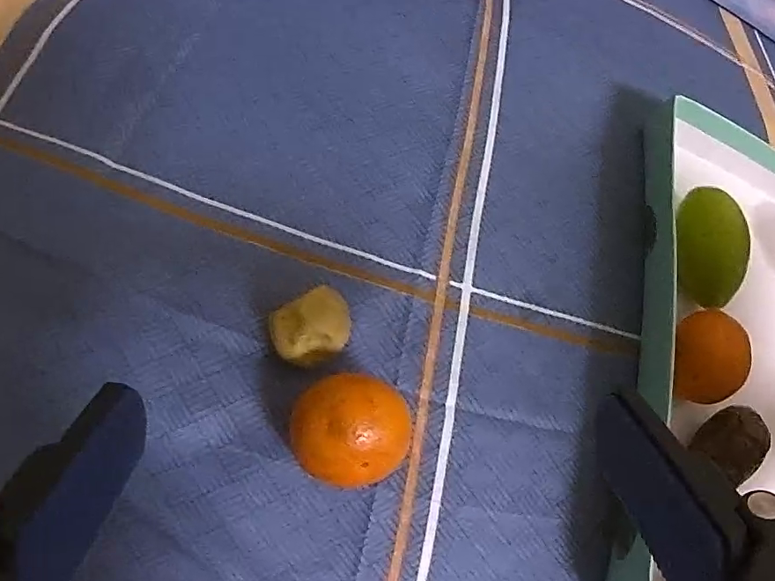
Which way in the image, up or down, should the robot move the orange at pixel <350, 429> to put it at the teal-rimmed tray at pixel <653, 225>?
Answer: up
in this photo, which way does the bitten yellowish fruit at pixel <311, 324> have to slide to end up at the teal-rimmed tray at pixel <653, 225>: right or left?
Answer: right
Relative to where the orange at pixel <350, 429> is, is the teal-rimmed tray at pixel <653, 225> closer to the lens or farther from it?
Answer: farther
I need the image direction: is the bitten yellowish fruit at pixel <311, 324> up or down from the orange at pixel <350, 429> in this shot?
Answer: up
